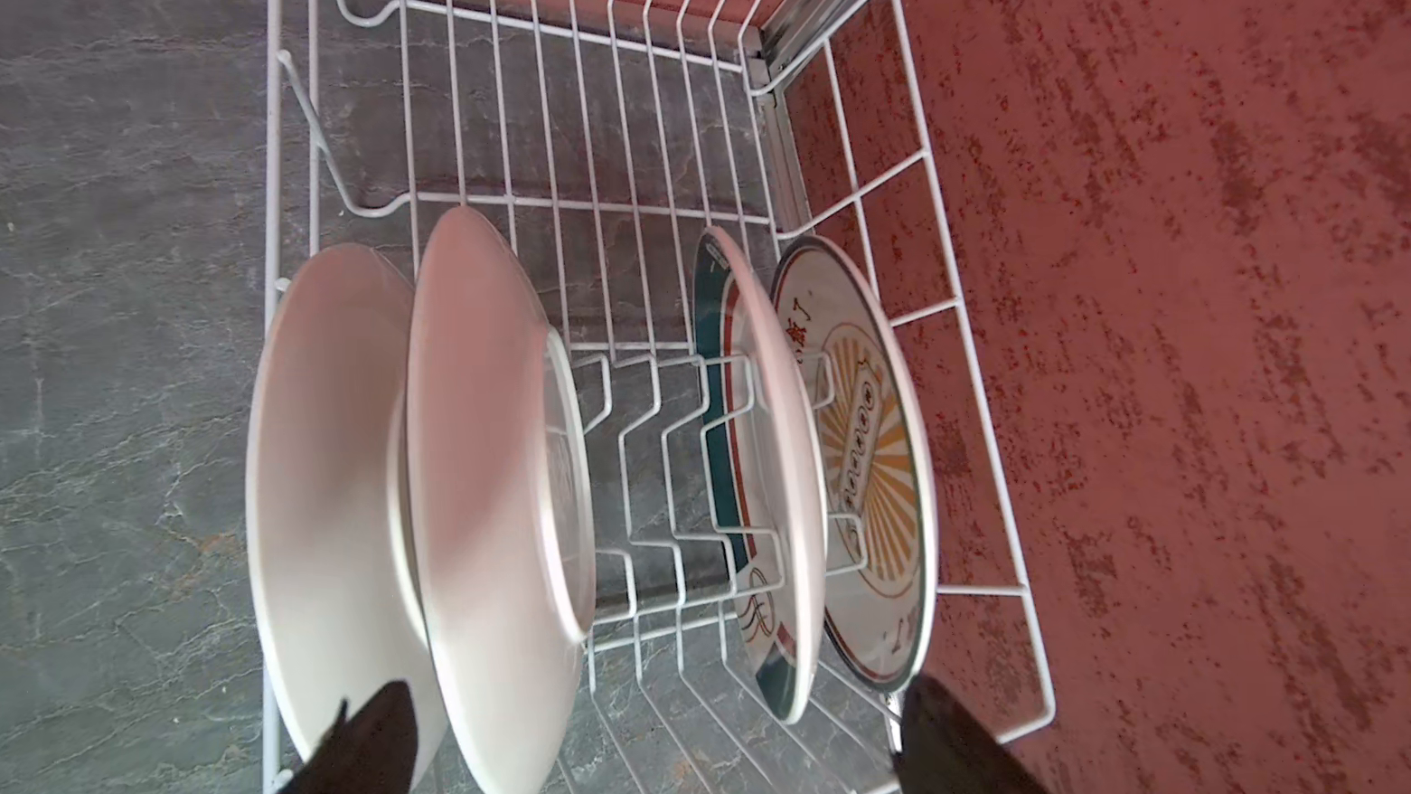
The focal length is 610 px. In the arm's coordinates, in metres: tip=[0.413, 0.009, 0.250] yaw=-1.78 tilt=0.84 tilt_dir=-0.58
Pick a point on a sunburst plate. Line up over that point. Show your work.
Sunburst plate: at (873, 456)
Where the gripper would land: (527, 654)
Offset right in the image ≈ 0.166 m
Offset up in the image ≈ 0.068 m
Image right, in the arm's axes = (cos(yaw), sin(yaw)) = (cos(-1.78), sin(-1.78)) = (-0.208, -0.978)
Image up, in the arm's axes = (-sin(yaw), cos(yaw)) = (0.978, -0.208)
Move = offset right × image right + offset up × image up = 0.166 × (-0.208, -0.978) + 0.068 × (0.978, -0.208) = (0.032, -0.176) m
Goal = tip + move = (0.413, 0.009) + (0.032, -0.176) = (0.445, -0.167) m
Length of the move = √(0.032² + (-0.176)²) = 0.179 m
Lined up before the move (within 0.02 m)? 0.179 ≥ 0.02, so no
